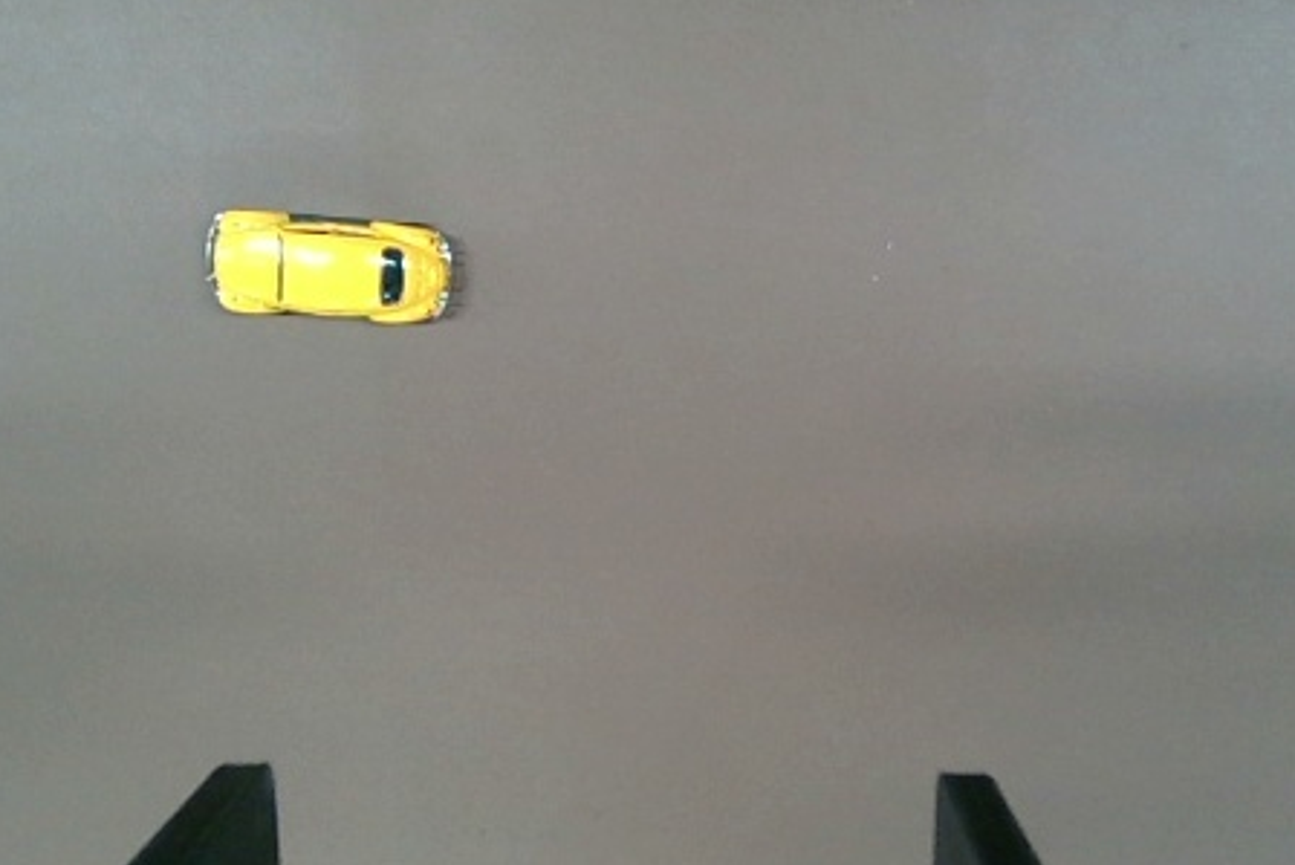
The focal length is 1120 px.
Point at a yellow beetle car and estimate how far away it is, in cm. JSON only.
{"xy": [273, 261], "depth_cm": 49.6}
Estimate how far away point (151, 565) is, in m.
0.551
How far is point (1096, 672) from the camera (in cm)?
56.8
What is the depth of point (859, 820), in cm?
57.9
